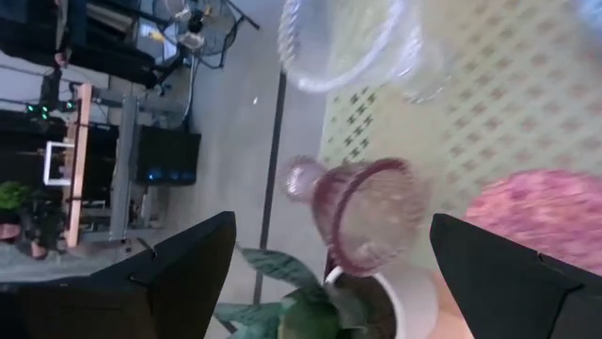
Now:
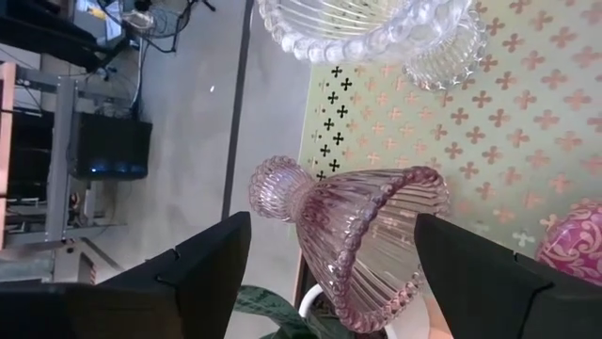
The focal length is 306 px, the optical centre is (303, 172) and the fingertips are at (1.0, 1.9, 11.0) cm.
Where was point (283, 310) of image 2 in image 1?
[304, 275]
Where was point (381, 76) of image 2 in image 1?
[379, 93]
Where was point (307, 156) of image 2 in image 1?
[325, 155]
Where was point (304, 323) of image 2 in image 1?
[320, 286]
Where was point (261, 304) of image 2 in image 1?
[288, 269]
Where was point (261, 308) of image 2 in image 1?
[288, 274]
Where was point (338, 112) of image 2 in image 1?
[348, 121]
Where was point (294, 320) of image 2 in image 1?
[312, 282]
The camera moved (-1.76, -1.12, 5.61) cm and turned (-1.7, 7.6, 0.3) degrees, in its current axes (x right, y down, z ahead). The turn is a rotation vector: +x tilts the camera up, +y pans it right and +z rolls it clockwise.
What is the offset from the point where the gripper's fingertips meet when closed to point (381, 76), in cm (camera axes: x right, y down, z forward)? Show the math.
Match in image 1: (379, 93)
Lens distortion: small
With the camera's turn undone = (379, 93) rotated by (1.7, -7.6, -0.3) degrees = (337, 85)
Disparity in x = 337 - 381 = -44 px
Pixels from centre = 337 - 303 = 34 px
Depth = (focal length × move right - pixels from centre × move ahead) / disparity = (306 × (-1.76) - 34 × 5.61) / (-44) = (-538.56 - 190.74) / (-44) = -729.3 / (-44) = 16.6 cm
Right of the camera = (x - centre x) × depth / focal length = (381 - 303) × 16.6 / 306 = 4.2 cm
Down from the camera = (y - centre y) × depth / focal length = (76 - 172) × 16.6 / 306 = -5.2 cm
Offset = (right, down, depth) - fingertips = (4.2, -5.2, 16.6) - (1.0, 1.9, 11.0) = (3.2, -7.1, 5.6) cm
Between the fingers? no
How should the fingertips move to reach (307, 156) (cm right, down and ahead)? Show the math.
Match in image 1: (325, 155)
Lens distortion: small
With the camera's turn undone = (325, 155) rotated by (1.7, -7.6, -0.3) degrees = (284, 146)
Disparity in x = 284 - 307 = -23 px
Pixels from centre = 284 - 303 = -19 px
Depth = (focal length × move right - pixels from centre × move ahead) / disparity = (306 × (-1.76) - (-19) × 5.61) / (-23) = (-538.56 - (-106.59)) / (-23) = -431.97 / (-23) = 18.8 cm
Right of the camera = (x - centre x) × depth / focal length = (307 - 303) × 18.8 / 306 = 0.2 cm
Down from the camera = (y - centre y) × depth / focal length = (156 - 172) × 18.8 / 306 = -1.0 cm
Offset = (right, down, depth) - fingertips = (0.2, -1.0, 18.8) - (1.0, 1.9, 11.0) = (-0.8, -2.9, 7.8) cm
Between the fingers? no
